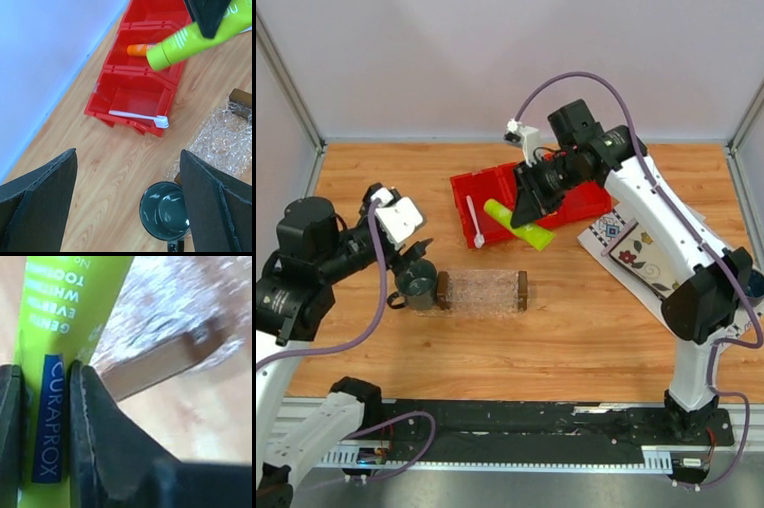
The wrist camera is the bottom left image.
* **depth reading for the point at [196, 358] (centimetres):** 30
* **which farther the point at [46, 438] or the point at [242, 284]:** point at [242, 284]
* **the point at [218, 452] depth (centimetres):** 40
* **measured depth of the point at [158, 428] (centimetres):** 41
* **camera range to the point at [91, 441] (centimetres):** 9
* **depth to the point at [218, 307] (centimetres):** 37
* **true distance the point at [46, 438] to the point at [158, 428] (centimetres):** 28
